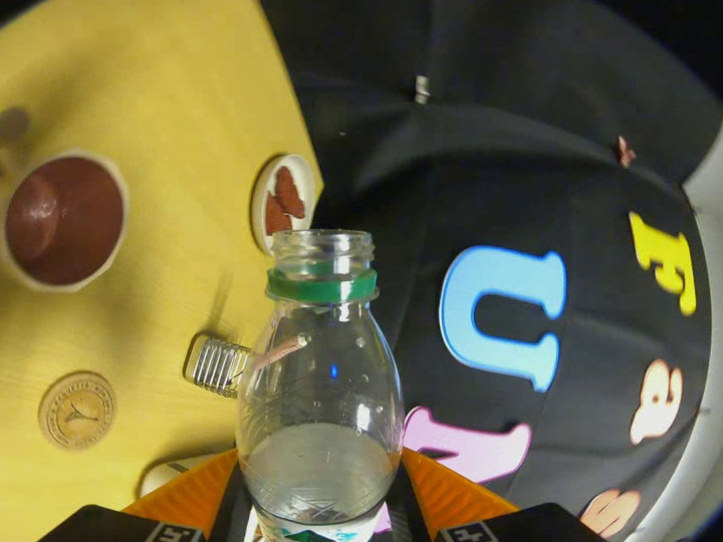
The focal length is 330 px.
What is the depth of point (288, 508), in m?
0.096
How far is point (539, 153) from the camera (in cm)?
72.1
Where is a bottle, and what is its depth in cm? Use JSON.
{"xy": [320, 416], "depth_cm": 9.2}
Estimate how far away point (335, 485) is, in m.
0.093
